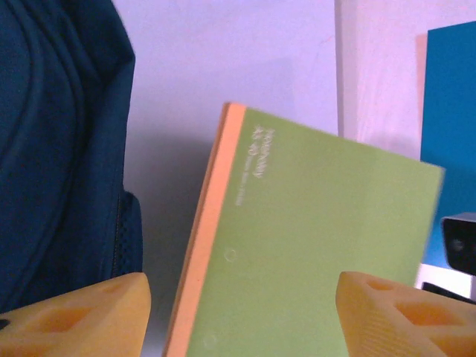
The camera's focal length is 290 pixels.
(1) What's the z-distance of the dark navy fabric backpack seen at (71, 230) from the camera?
(1) 8.4 cm
(2) 13.8 cm
(3) 5.1 cm
Solution: (2)
(2) Are the gripper and the dark navy fabric backpack seen at (71, 230) aligned to within 3 cm?
(1) No
(2) Yes
Solution: (1)
